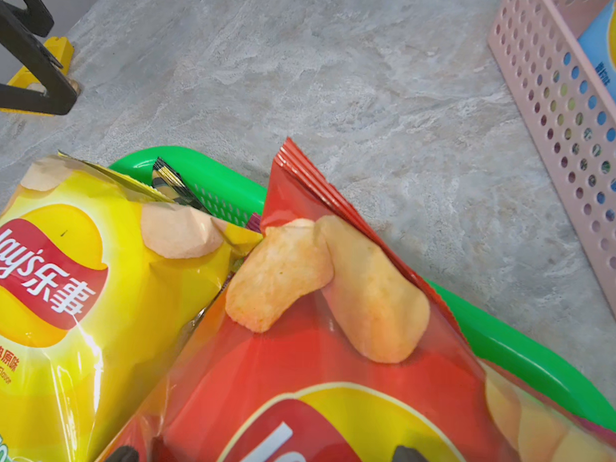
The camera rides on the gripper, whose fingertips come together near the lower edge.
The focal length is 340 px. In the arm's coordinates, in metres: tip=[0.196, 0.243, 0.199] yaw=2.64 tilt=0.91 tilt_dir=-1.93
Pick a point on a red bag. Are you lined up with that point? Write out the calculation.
Red bag: pixel (317, 368)
Spot straight below the gripper: (267, 461)
Gap right in the image ≈ 0.015 m
Gap up in the image ≈ 0.022 m
Image right, in the arm's axes = (cos(yaw), sin(yaw)) = (cos(2.64), sin(2.64)) = (-0.877, 0.481)
Image up, in the arm's axes = (-sin(yaw), cos(yaw)) = (-0.481, -0.877)
Move = gap right × image right + gap up × image up = 0.015 × (-0.877, 0.481) + 0.022 × (-0.481, -0.877) = (-0.024, -0.012) m
Goal = tip + move = (0.196, 0.243) + (-0.024, -0.012) = (0.172, 0.231) m
Length of the move = √((-0.024)² + (-0.012)²) = 0.027 m
Lined up (within 0.02 m)? 0.027 ≥ 0.02, so no
